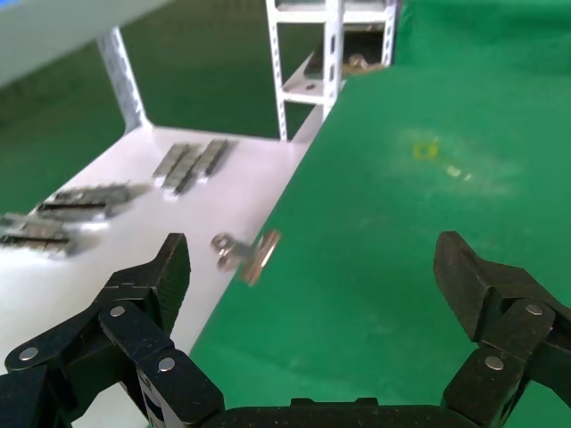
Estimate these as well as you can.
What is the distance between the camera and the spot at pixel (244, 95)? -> 242.8 centimetres.
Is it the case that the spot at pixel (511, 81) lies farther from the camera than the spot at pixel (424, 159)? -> Yes.
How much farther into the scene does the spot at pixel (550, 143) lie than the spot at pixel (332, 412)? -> 45.8 centimetres.
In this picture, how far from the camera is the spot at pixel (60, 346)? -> 9.4 centimetres.
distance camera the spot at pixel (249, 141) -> 79.5 centimetres.
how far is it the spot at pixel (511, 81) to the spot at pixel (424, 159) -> 28.8 centimetres.
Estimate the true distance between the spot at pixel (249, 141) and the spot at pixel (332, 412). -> 75.2 centimetres.
